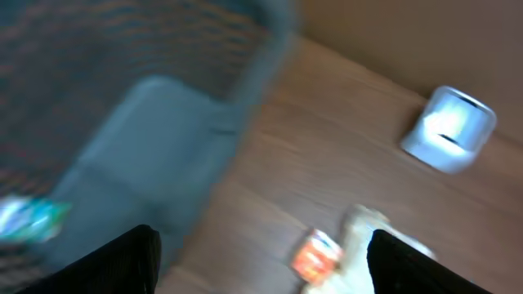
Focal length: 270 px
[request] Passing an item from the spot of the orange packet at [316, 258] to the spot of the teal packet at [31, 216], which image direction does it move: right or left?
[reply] Left
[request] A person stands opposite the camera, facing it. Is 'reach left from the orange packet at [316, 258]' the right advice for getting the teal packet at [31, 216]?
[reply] No
